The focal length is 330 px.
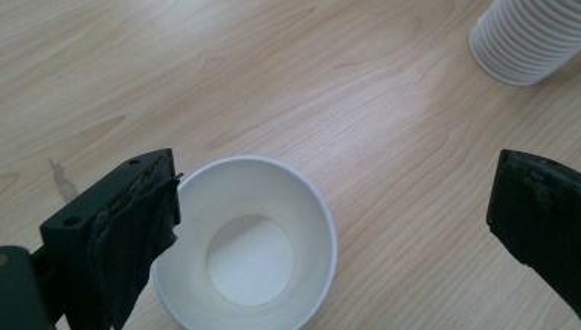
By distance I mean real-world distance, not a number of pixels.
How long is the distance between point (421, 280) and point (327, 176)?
3.50 inches

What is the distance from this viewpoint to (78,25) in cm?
25.4

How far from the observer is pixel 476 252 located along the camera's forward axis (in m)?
0.217

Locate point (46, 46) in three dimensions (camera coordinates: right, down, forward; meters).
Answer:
(-0.180, -0.087, 0.245)

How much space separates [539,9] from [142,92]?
0.279 m

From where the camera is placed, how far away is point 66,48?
246mm

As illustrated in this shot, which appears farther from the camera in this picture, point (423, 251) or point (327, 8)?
point (327, 8)

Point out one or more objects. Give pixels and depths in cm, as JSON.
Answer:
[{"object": "single white cup", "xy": [249, 257], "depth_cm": 20.5}]

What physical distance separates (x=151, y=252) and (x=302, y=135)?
0.170 m

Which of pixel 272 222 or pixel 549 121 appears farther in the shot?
pixel 549 121

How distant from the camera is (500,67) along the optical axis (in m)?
0.260

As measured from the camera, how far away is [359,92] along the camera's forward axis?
0.832 feet

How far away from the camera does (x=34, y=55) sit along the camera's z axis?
241 millimetres

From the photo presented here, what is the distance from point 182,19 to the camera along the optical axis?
264 mm

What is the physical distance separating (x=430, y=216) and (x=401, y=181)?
0.030m

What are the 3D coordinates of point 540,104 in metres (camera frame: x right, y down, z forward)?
(0.206, -0.049, 0.264)

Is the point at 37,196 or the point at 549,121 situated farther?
the point at 549,121

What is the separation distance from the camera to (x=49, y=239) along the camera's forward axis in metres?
0.058
